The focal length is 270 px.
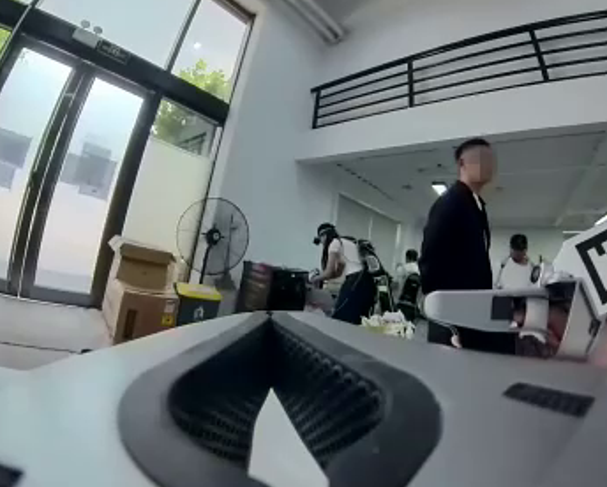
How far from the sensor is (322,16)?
3.269 meters

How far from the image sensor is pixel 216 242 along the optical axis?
101.30 inches

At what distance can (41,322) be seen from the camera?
1542mm

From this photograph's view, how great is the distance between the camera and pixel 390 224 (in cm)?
622.4

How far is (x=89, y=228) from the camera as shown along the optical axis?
209.8cm

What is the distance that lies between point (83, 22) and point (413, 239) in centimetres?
727.2

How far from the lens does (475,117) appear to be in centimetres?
226.9

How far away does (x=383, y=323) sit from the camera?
799 millimetres

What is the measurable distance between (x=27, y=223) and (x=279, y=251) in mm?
2887

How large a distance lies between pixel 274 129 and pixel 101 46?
231.5cm

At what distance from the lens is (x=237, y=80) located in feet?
9.860

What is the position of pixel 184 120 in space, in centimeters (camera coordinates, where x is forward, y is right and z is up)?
(268.2, -138.3, 140.2)

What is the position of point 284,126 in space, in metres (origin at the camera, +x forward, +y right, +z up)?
(3.462, -0.235, 1.625)

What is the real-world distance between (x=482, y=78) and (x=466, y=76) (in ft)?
0.633

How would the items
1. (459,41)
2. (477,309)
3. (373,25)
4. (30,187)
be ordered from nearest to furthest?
1. (477,309)
2. (30,187)
3. (459,41)
4. (373,25)

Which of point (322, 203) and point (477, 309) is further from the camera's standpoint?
point (322, 203)

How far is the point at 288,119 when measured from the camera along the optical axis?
349.3 cm

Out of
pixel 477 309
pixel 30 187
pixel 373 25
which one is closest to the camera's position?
pixel 477 309

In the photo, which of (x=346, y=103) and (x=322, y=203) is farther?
(x=322, y=203)

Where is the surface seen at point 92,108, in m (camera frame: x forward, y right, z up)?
(1.892, -2.054, 1.243)

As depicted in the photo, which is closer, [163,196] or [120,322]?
[120,322]

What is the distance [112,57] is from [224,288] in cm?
277.5

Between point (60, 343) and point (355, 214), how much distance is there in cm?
465.8
